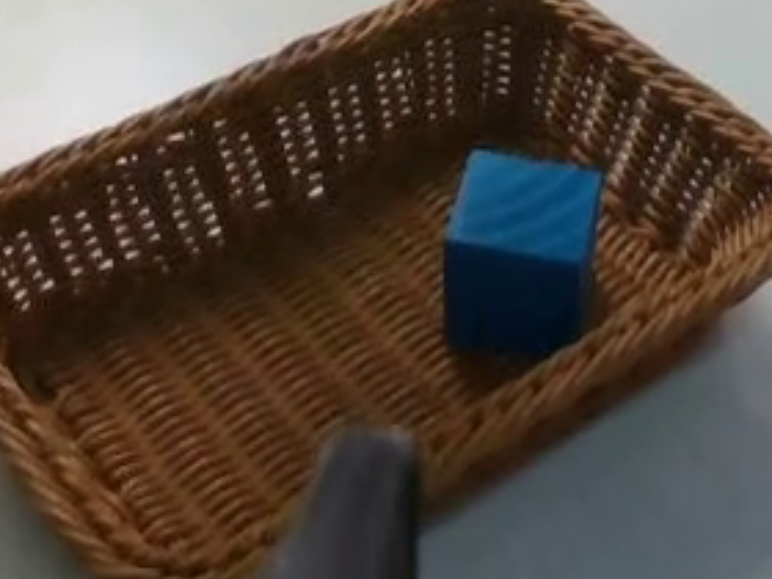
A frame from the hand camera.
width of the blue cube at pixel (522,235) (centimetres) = 5.1
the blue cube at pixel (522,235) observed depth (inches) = 23.0
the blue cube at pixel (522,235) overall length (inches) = 2.8
